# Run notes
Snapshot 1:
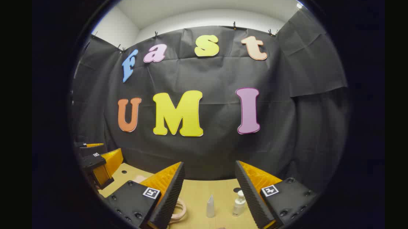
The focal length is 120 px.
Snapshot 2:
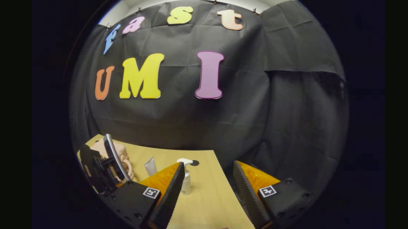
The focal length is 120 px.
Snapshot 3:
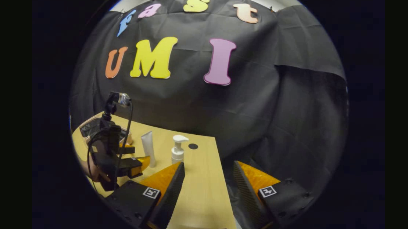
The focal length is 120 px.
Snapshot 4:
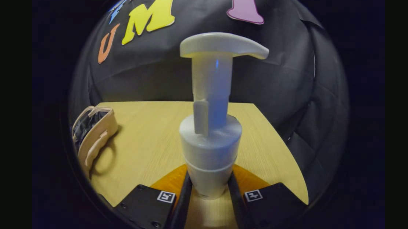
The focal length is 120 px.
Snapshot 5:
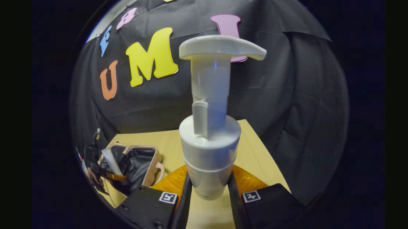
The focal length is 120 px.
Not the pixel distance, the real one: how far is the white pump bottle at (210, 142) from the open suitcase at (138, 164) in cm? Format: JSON {"answer_cm": 60.6}
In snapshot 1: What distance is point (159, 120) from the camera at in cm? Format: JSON {"answer_cm": 77.4}
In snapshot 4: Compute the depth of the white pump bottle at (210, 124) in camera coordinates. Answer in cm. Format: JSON {"answer_cm": 7.5}
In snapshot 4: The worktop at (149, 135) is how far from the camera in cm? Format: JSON {"answer_cm": 29.9}
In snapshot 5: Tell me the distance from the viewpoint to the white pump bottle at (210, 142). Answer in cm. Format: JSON {"answer_cm": 7.5}
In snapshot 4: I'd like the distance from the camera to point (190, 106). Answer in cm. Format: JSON {"answer_cm": 48.6}
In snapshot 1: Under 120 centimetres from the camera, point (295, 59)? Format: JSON {"answer": true}
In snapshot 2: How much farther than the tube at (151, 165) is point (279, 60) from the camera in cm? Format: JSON {"answer_cm": 28.8}
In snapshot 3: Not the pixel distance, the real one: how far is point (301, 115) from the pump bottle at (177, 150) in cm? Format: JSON {"answer_cm": 74.9}
